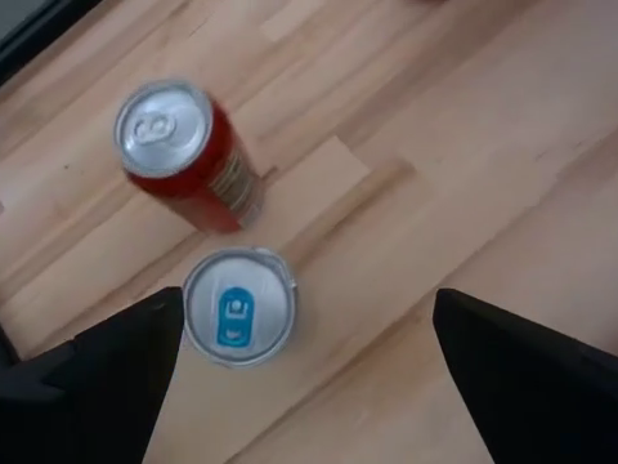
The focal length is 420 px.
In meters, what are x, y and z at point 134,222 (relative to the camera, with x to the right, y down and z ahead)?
(-0.141, -0.008, 0.325)

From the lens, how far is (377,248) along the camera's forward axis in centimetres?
31.0

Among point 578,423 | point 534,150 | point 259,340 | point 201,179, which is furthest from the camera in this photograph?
point 534,150

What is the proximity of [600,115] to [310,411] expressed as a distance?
299mm

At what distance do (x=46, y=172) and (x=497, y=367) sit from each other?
37.3 cm

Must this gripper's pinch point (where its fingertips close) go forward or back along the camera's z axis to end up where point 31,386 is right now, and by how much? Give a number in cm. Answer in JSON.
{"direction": "back", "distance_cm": 5.6}

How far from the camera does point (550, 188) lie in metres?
0.311

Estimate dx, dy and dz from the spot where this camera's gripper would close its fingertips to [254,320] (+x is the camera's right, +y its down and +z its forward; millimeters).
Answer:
(-24, 17, 66)

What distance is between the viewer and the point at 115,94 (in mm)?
350

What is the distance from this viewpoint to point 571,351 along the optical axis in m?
0.074

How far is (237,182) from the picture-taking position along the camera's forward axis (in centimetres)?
24.8

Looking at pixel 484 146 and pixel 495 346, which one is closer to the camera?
pixel 495 346

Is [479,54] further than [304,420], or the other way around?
[479,54]

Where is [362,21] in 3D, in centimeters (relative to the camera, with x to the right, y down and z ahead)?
(4.3, -17.4, 34.9)

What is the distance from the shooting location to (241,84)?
34.4 centimetres

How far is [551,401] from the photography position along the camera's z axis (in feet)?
0.233

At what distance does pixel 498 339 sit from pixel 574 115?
0.997ft

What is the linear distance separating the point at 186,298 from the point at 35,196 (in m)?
0.246

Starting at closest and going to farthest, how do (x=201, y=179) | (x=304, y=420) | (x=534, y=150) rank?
(x=201, y=179) → (x=304, y=420) → (x=534, y=150)

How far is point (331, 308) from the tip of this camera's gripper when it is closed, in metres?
0.197

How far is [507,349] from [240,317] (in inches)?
4.59

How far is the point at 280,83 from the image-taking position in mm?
342

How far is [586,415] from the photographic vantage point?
65mm

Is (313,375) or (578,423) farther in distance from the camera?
(313,375)

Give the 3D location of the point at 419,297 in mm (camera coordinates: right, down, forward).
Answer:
(77, 46, 302)

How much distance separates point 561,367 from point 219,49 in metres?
0.354

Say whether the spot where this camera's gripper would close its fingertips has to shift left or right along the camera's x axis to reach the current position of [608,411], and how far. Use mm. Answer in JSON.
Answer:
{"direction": "right", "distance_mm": 41}
